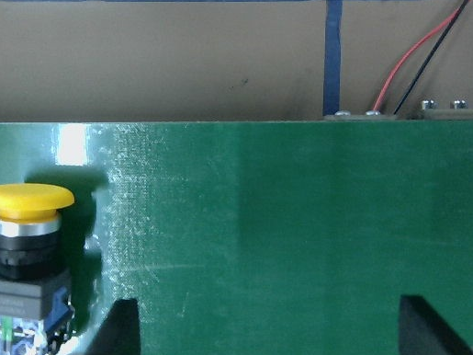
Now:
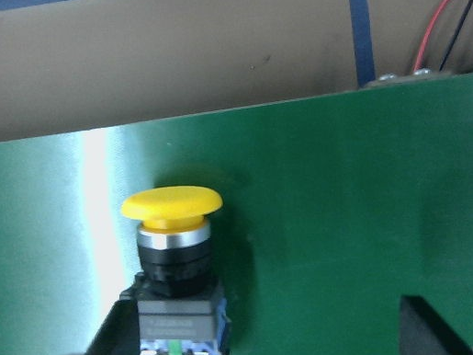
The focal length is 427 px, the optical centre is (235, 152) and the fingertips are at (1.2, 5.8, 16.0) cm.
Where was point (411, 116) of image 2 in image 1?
[357, 150]
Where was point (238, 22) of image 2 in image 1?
[223, 45]
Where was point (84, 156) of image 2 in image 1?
[59, 147]
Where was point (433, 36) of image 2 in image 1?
[393, 82]
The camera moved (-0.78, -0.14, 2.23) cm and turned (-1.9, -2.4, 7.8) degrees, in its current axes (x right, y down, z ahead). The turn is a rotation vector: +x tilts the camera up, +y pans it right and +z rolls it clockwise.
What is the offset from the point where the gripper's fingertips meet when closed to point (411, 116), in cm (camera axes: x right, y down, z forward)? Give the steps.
In image 1: (357, 150)
Lens distortion: small
Without the rotation = (357, 150) rotated by (1.9, 2.4, -7.8) degrees = (374, 118)
Disparity in x = 374 - 411 = -37 px
Pixels from centre = 374 - 235 = 139 px
Depth = (focal length * move right - pixels from centre * move ahead) / disparity = (427 * (-0.78) - 139 * 2.23) / (-37) = (-333.06 - 309.97) / (-37) = -643.03 / (-37) = 17.4 cm
Right of the camera = (x - centre x) * depth / focal length = (411 - 235) * 17.4 / 427 = 7.2 cm
Down from the camera = (y - centre y) * depth / focal length = (116 - 152) * 17.4 / 427 = -1.5 cm
From the fingertips = (right, down, depth) - fingertips = (7.2, -1.5, 17.4) - (1.2, 5.8, 16.0) = (6.0, -7.3, 1.4) cm
Would closing now pinch that exact spot? no
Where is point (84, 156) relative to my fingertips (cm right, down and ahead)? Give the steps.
In image 1: (59, 147)
Lens distortion: small
Without the rotation = (59, 147) rotated by (1.9, 2.4, -7.8) degrees = (80, 155)
Disparity in x = 80 - 84 = -4 px, too small to triangulate
Estimated depth ≈ 19.3 cm
Right of the camera = (x - centre x) * depth / focal length = (84 - 235) * 19.3 / 427 = -6.8 cm
Down from the camera = (y - centre y) * depth / focal length = (156 - 152) * 19.3 / 427 = 0.2 cm
From the fingertips = (right, down, depth) - fingertips = (-6.8, 0.2, 19.3) - (1.2, 5.8, 16.0) = (-8.0, -5.6, 3.3) cm
Would closing now pinch that exact spot? no
